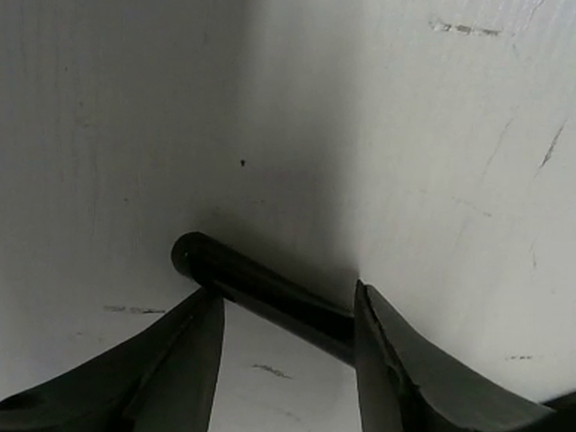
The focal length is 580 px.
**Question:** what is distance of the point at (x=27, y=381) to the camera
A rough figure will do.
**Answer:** about 16 cm

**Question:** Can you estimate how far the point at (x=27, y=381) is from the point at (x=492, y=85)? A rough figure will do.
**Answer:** about 14 cm

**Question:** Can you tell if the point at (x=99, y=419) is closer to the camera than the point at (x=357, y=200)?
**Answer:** yes

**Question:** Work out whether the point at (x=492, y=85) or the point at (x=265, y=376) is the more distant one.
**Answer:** the point at (x=265, y=376)

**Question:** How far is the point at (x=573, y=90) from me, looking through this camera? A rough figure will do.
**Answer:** about 13 cm

